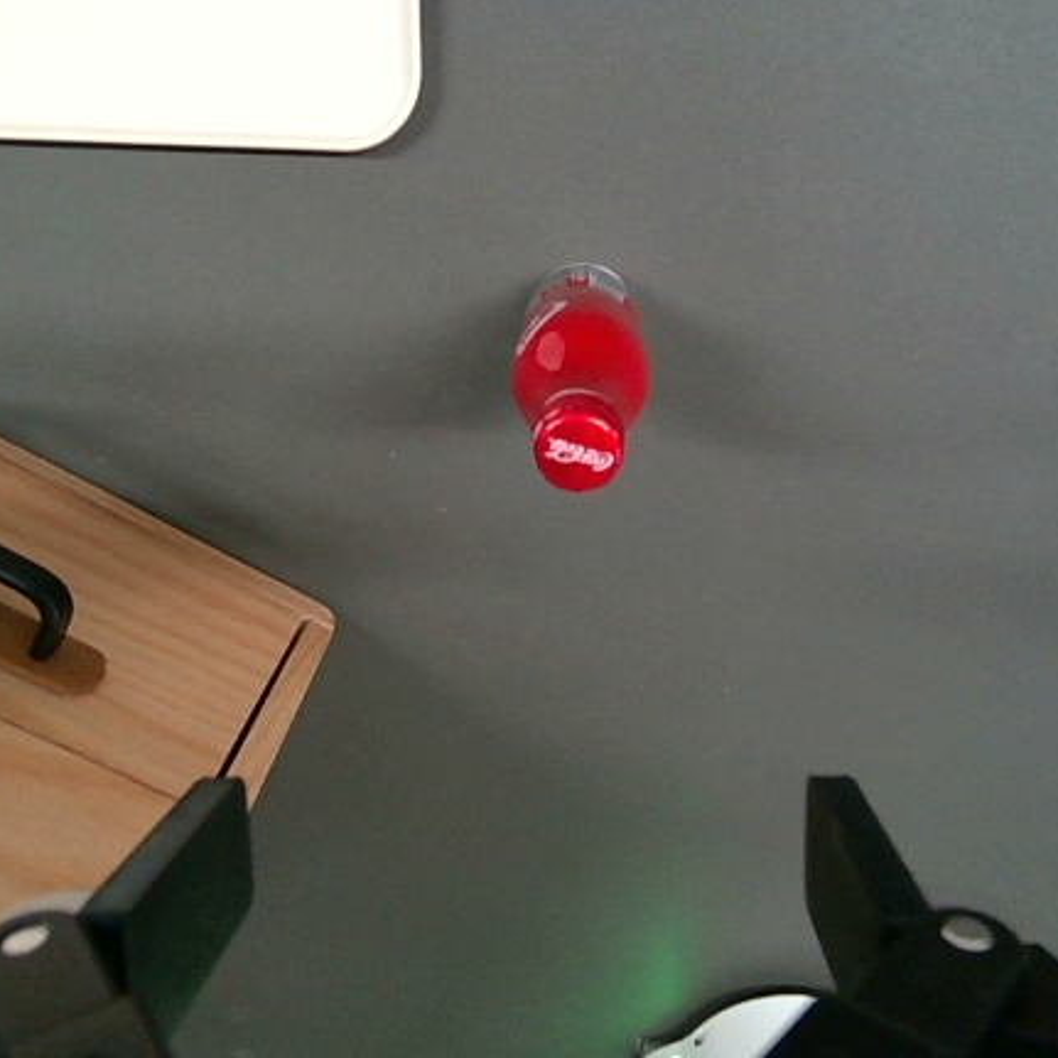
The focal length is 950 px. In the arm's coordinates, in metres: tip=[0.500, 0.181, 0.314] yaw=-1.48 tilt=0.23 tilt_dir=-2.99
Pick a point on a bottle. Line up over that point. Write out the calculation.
Bottle: pixel (583, 371)
Spot straight below the gripper: (538, 481)
Error right in the image ≈ 0.015 m
Error up in the image ≈ 0.023 m
Image right, in the arm's axes = (cos(yaw), sin(yaw)) = (cos(-1.48), sin(-1.48)) = (0.091, -0.996)
Image up, in the arm's axes = (-sin(yaw), cos(yaw)) = (0.996, 0.091)
Move = error right × image right + error up × image up = 0.015 × (0.091, -0.996) + 0.023 × (0.996, 0.091) = (0.024, -0.013) m
New position = tip + move = (0.500, 0.181) + (0.024, -0.013) = (0.524, 0.168) m
Distance to move = √(0.024² + (-0.013)²) = 0.027 m
Lined up before the move (within 0.02 m)? 0.027 ≥ 0.02, so no
